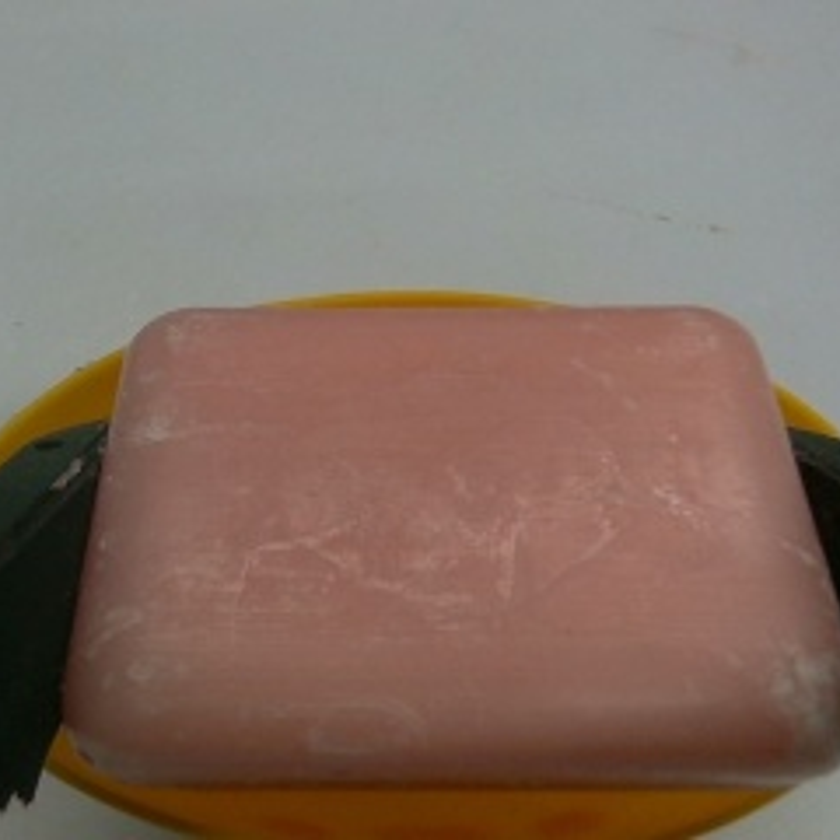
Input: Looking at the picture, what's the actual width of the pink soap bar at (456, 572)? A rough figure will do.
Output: That'd be about 4 centimeters.
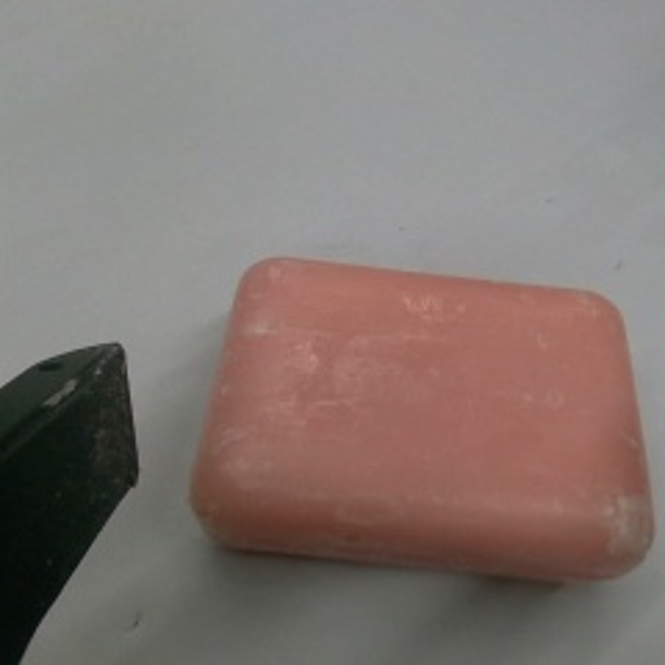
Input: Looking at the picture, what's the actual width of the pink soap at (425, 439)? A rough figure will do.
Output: That'd be about 5 centimeters.
